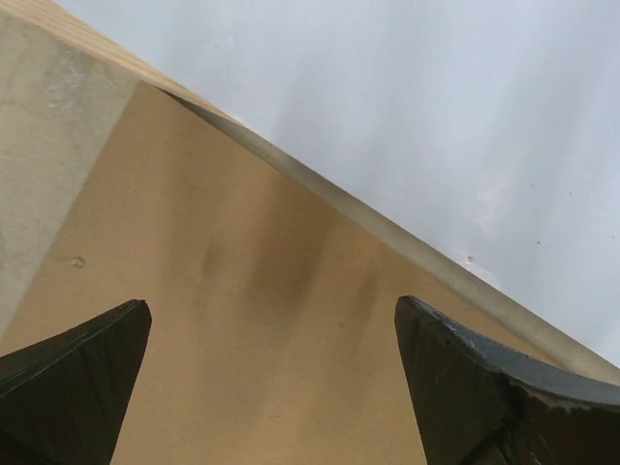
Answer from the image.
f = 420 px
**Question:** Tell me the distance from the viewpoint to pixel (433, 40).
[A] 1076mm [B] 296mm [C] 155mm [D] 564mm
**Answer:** [C]

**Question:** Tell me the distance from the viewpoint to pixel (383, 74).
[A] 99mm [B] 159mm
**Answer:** [B]

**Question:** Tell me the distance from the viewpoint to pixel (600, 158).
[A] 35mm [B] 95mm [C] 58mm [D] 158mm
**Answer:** [D]

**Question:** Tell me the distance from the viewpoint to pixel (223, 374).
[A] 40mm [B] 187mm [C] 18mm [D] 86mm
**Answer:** [B]

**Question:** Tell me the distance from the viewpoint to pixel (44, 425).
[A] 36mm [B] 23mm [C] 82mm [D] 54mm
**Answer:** [C]

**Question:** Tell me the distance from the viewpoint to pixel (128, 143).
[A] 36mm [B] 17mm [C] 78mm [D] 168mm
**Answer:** [D]

